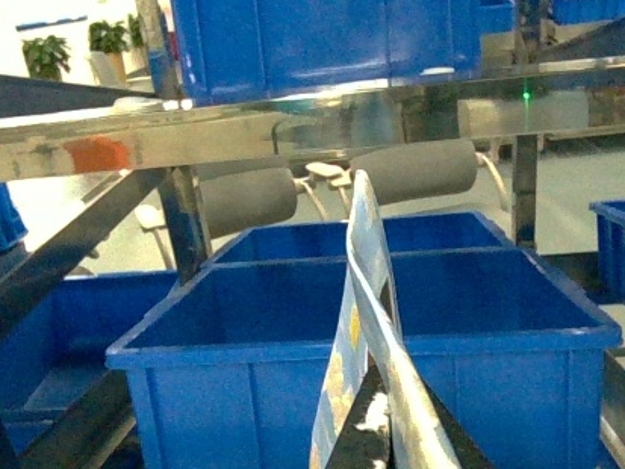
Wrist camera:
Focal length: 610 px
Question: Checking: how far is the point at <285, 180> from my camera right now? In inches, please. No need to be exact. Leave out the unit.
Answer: 72

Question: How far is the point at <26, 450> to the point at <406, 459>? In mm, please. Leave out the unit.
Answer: 674

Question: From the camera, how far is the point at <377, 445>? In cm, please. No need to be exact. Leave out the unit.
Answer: 8

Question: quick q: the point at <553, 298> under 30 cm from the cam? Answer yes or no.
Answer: No.

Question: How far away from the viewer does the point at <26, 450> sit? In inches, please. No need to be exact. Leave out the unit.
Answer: 25

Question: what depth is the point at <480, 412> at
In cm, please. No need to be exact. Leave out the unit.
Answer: 55

